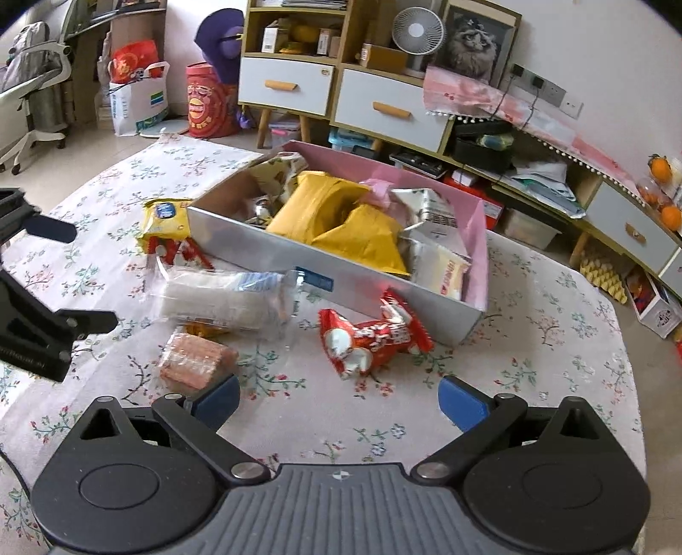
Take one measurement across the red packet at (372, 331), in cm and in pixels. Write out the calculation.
Real size ≈ 6.6 cm
Edges: (323, 349), (413, 317)
Size in pixels = √((413 − 323)² + (349 − 317)²) = 96 px
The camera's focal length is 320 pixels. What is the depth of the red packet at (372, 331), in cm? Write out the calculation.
Depth = focal length × real size / size in pixels = 320 × 6.6 / 96 = 22.0 cm
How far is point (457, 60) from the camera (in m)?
0.85
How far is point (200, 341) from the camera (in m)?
0.19
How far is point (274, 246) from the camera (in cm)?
23.2
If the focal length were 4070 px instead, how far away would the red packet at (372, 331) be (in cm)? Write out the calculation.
Depth = focal length × real size / size in pixels = 4070 × 6.6 / 96 = 279.8 cm
